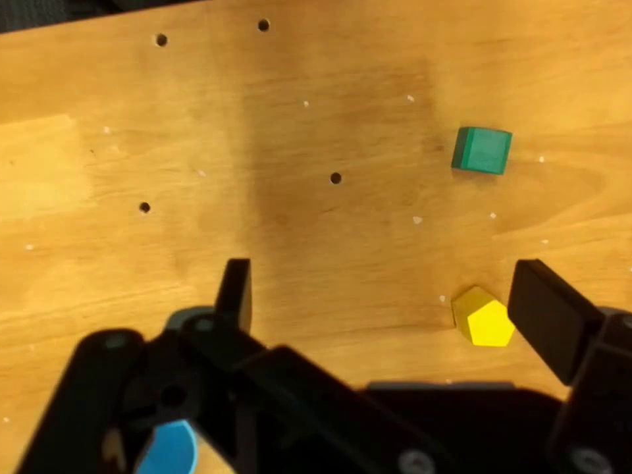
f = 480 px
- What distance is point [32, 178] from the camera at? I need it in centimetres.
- About 39.5 cm.
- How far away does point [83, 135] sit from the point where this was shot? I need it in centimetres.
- About 39.2 cm.
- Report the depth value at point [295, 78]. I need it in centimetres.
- About 39.1 cm.
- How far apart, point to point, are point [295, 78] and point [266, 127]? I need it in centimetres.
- About 4.5 cm.
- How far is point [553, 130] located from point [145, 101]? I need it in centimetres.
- About 33.2 cm.
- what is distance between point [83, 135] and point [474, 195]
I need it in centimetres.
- About 32.6 cm.
